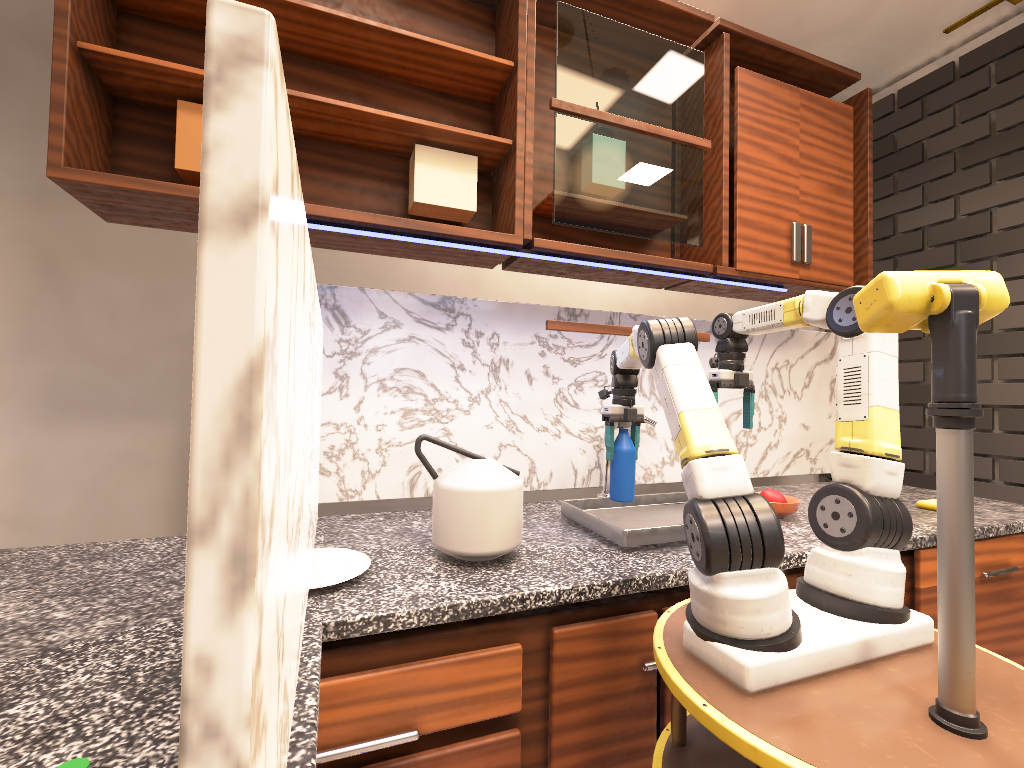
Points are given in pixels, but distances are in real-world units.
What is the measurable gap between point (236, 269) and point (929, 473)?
136.87 inches

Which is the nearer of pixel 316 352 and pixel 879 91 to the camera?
pixel 316 352

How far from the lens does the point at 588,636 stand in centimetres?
105.1

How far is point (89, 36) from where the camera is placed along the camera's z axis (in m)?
1.15

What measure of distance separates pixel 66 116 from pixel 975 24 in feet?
12.72

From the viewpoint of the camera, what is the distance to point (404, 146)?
1.49 metres

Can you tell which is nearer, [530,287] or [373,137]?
[373,137]

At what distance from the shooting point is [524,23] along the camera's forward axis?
4.810ft

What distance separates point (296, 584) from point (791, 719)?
643mm

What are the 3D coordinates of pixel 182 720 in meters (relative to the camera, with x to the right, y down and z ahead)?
(-0.150, 0.153, 0.213)

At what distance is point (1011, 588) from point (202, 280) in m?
2.52

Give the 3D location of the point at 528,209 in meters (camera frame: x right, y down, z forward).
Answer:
(0.052, -0.545, 1.459)

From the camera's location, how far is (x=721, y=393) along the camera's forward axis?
2.13 metres

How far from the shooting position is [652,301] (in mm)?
2738

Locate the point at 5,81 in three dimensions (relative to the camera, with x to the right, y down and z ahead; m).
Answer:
(-1.867, -1.115, 1.723)

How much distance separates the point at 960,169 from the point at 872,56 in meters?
0.81

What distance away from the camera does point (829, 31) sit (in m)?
2.48

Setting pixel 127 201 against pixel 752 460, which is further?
pixel 752 460

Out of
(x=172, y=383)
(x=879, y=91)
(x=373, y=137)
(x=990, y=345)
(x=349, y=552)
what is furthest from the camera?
(x=879, y=91)

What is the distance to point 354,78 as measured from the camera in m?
1.50

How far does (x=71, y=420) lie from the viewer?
1772 mm

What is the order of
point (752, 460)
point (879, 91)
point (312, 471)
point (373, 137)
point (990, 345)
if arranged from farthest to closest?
point (879, 91), point (990, 345), point (752, 460), point (373, 137), point (312, 471)

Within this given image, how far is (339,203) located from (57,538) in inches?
65.11
